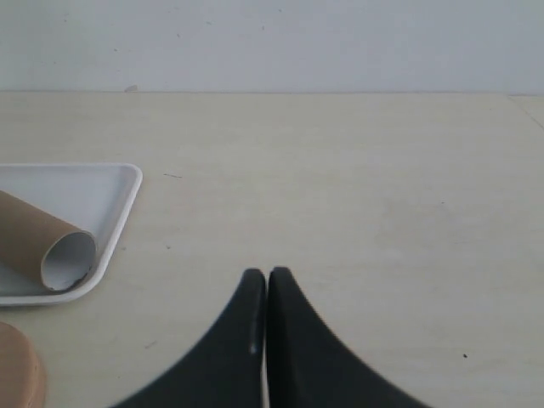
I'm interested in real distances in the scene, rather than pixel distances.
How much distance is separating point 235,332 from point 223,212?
0.34 meters

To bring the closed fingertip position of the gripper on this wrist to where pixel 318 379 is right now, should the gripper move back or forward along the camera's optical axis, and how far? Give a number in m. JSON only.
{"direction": "back", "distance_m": 0.054}

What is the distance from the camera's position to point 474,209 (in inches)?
16.52

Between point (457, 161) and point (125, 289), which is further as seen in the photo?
point (457, 161)

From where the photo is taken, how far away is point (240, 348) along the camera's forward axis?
7.6 cm

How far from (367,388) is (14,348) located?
284 millimetres

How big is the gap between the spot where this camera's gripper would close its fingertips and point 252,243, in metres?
0.26

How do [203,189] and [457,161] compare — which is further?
[457,161]

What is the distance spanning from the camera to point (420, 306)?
0.32 meters

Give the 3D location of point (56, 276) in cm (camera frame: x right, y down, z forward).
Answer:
(-17.5, 7.4, 34.5)

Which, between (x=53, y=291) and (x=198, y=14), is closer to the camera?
(x=53, y=291)

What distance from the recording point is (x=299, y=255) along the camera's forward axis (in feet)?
1.21

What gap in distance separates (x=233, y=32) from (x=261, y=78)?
7.9 centimetres

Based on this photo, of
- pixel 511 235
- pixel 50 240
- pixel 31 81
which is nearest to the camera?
pixel 50 240

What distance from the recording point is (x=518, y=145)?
1.711 feet

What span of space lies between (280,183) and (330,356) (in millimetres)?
387

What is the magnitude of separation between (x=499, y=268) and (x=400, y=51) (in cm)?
37.4

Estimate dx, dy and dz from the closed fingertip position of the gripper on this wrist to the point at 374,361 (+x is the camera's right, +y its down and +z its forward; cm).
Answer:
(7.1, 8.7, 16.7)

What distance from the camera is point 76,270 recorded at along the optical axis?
1.165 feet

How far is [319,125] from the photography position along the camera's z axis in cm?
57.3

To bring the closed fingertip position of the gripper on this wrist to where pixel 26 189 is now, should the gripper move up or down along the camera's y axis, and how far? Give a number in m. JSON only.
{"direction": "up", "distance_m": 0.028}

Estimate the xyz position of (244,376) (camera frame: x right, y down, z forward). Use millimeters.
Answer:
(-4, 30, 67)

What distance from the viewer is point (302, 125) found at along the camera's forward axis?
573 millimetres

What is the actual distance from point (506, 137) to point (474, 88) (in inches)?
5.50

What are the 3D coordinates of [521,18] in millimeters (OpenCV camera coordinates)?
(346, -232, 583)

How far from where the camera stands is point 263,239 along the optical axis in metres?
0.39

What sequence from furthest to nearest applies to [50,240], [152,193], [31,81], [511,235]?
[31,81] > [152,193] > [511,235] > [50,240]
